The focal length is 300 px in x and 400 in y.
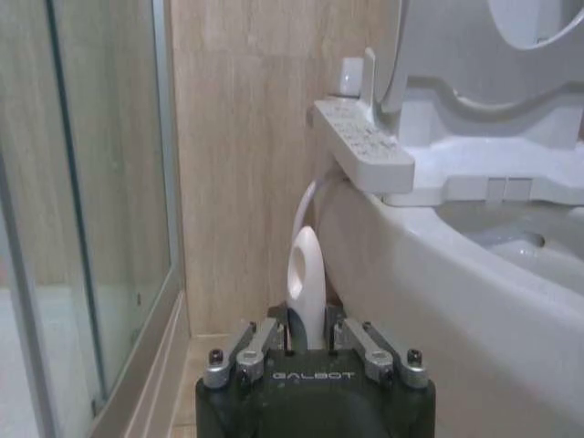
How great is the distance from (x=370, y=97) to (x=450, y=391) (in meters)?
0.357

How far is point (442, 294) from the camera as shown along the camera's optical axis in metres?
0.329

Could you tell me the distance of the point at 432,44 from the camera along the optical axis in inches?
16.58

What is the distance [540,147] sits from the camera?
516mm

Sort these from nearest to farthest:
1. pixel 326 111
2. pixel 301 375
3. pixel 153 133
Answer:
pixel 301 375 → pixel 326 111 → pixel 153 133

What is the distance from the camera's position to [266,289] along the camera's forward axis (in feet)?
2.650

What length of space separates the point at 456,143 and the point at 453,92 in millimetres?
71

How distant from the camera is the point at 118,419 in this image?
1.443ft

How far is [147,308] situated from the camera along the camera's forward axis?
0.575 m

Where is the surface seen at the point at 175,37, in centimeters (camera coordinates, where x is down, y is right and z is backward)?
(-30.9, -26.8, -64.9)

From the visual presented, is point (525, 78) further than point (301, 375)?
Yes

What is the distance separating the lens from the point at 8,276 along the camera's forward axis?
299 millimetres

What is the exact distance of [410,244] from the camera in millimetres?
369

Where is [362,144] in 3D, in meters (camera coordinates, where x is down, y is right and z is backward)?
(-0.069, 0.077, -0.345)

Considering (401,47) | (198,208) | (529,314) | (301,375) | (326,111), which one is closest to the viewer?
(301,375)

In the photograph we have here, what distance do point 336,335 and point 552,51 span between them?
507mm

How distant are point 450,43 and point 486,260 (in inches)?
9.96

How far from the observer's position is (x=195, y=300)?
2.584 ft

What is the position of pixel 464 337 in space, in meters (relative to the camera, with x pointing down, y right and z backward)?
(0.089, 0.176, -0.308)

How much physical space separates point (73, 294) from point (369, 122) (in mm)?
428

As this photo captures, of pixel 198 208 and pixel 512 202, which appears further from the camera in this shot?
pixel 198 208

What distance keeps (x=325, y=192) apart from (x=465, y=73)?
27.1cm

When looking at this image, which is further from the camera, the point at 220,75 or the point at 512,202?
the point at 220,75
